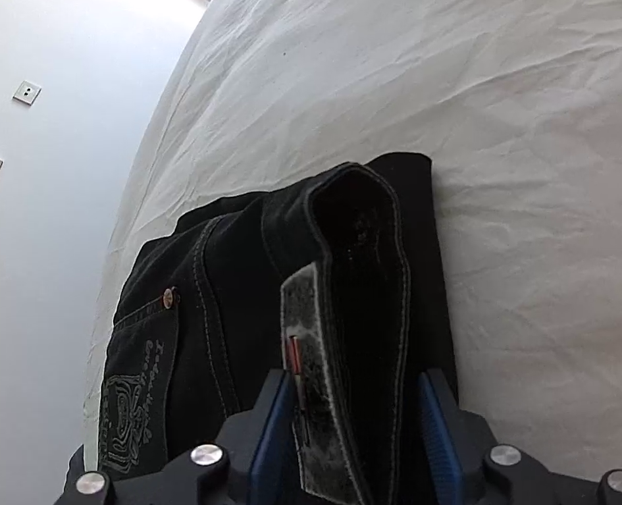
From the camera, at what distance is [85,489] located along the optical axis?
66 millimetres

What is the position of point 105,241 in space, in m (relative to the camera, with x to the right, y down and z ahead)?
(-0.726, -0.046, 1.291)

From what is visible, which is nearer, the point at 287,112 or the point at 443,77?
the point at 443,77

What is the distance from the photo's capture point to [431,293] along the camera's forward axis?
144mm

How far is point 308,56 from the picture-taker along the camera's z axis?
31.4 centimetres

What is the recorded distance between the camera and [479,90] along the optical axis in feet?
0.567

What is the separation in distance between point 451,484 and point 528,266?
0.288ft

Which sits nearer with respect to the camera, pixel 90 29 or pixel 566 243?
pixel 566 243

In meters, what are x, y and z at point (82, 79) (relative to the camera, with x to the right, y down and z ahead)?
(-0.973, -0.725, 1.385)

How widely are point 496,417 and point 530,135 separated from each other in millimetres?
113

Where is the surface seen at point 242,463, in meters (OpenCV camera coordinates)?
(-0.016, 0.046, 0.079)

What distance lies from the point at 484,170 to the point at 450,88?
58 millimetres

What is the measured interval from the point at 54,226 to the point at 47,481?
84.6cm

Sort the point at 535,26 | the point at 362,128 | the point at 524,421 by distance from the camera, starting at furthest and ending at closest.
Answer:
the point at 362,128, the point at 535,26, the point at 524,421

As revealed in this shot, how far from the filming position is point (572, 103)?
0.133 metres

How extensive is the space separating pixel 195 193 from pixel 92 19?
1824 mm

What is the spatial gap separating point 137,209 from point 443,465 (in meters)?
0.516

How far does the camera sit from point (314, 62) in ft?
0.990

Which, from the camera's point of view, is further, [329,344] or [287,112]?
[287,112]

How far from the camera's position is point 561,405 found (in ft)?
0.340

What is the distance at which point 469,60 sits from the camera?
184 mm

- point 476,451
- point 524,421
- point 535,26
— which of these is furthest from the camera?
point 535,26

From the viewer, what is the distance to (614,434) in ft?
0.284
